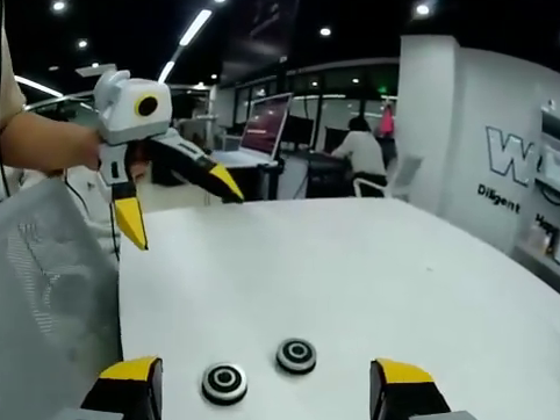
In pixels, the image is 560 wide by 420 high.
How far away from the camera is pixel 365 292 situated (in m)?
0.367

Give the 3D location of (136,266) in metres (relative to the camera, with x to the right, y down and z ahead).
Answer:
(-0.236, 0.087, 0.346)

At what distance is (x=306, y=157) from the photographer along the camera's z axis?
222.1cm

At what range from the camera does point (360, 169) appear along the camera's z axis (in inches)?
84.74

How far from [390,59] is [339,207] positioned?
2.965m

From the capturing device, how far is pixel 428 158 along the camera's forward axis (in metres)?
1.995

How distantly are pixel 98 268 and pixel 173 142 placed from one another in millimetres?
224

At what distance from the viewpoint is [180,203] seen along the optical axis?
8.994ft

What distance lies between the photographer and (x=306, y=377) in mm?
208

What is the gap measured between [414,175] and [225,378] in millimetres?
2234

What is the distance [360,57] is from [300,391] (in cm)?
378.7

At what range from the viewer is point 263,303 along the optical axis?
31.6cm

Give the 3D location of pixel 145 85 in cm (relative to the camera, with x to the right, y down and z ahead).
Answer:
(-12.8, -12.8, 19.4)

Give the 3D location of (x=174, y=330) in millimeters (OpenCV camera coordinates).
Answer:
(-122, 138, 241)

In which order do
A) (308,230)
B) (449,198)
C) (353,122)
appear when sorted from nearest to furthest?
(308,230)
(449,198)
(353,122)

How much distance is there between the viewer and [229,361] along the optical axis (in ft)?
0.705

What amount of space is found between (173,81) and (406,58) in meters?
4.241

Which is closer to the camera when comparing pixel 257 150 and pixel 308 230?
pixel 308 230

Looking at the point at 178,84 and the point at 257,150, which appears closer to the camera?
the point at 257,150

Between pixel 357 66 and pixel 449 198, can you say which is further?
pixel 357 66

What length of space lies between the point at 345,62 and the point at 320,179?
2.233 meters

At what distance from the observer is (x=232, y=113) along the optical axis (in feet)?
15.511

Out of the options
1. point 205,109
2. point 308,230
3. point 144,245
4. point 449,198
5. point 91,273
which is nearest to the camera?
point 144,245
